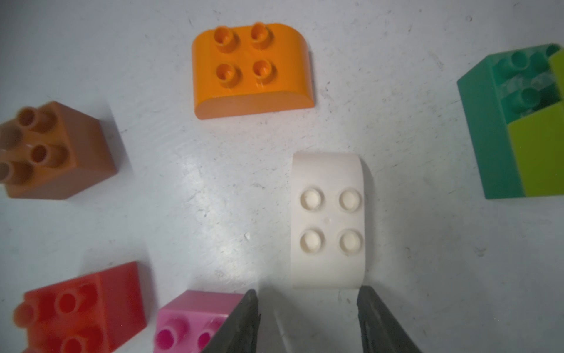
In a NumPy image array indexed as img[row, col] with row 0 at the top, is the row index of the pink brick seen at (195, 320) larger than that of the white brick seen at (327, 220)?
Answer:
Yes
Sweeping the pink brick seen at (195, 320) farther from the white brick seen at (327, 220): fingers go on which side of the pink brick seen at (195, 320), right or left, in the camera view?
Answer:
Right
To pass between the pink brick seen at (195, 320) and the white brick seen at (327, 220) without going around either, which side of the white brick seen at (327, 220) should the fingers skim past, left or right?
Answer:
Left
